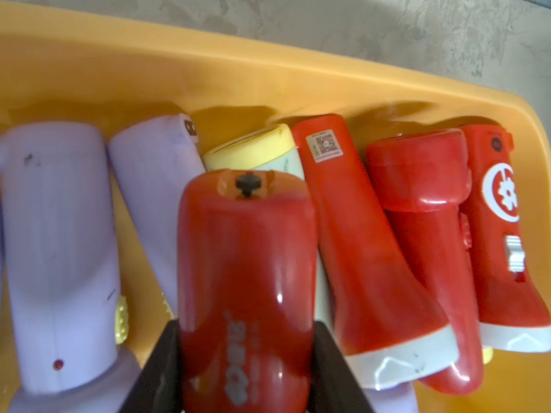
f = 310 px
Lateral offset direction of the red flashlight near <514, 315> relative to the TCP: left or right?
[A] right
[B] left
[A]
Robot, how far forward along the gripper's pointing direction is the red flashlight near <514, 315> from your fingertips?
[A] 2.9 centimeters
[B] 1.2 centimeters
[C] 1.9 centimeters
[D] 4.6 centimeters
[D]
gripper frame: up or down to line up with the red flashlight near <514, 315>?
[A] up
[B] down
[B]
